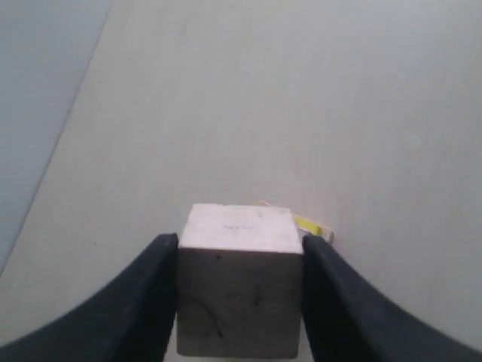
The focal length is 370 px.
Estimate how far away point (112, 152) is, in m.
0.53
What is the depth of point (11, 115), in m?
0.48
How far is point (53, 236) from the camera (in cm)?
52.8
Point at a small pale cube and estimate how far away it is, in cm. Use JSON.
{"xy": [239, 271], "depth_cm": 9.9}
